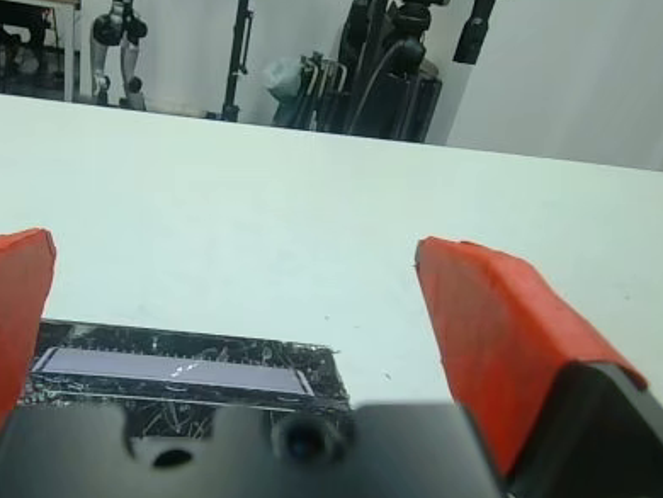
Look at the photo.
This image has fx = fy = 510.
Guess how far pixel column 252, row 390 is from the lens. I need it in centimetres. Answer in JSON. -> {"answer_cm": 15.7}
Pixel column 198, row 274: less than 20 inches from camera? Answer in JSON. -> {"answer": true}
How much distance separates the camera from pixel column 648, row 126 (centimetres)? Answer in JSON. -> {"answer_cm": 267.7}
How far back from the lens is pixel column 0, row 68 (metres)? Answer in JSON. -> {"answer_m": 2.647}
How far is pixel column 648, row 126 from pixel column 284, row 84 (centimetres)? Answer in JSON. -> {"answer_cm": 168.0}
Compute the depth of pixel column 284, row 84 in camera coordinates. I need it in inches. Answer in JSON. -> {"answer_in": 95.4}
